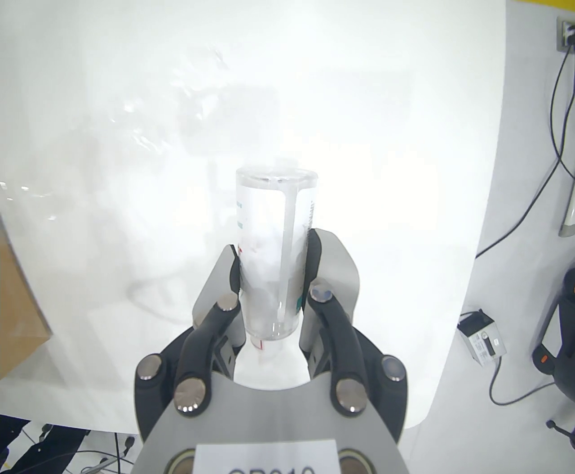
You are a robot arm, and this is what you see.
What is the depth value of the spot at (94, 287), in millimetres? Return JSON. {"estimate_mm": 194}
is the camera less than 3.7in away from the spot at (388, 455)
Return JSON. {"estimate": true}
